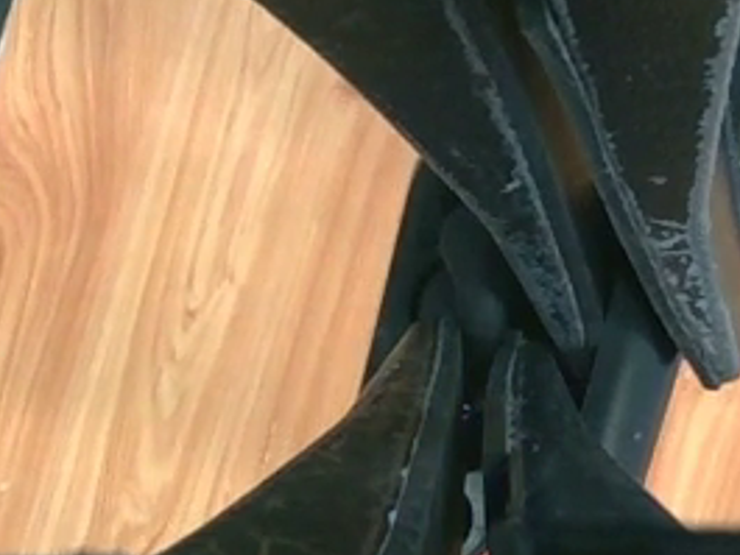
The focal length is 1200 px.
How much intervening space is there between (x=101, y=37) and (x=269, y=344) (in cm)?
11.6

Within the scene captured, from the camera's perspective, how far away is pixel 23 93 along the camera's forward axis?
15.60 inches

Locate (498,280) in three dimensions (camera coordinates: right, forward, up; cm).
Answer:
(1.5, 14.0, 0.0)

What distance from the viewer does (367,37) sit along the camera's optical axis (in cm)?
9.4

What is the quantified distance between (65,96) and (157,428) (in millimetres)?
113

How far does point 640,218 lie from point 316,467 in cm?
3.9

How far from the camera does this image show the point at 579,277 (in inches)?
4.99

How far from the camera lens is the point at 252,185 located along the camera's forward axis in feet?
1.369

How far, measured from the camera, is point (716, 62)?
9.1 centimetres

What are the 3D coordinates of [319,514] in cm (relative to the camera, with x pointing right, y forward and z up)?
(-0.3, 8.9, -1.7)

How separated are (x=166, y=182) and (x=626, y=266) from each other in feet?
0.964

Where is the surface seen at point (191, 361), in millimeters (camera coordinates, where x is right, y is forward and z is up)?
(-58, 415, -27)

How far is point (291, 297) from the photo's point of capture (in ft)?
1.386

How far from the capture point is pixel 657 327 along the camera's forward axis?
137mm

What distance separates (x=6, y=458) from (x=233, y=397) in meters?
0.073

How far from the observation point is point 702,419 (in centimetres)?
46.8

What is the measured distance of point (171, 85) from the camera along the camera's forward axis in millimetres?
408

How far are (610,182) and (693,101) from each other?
0.052 ft
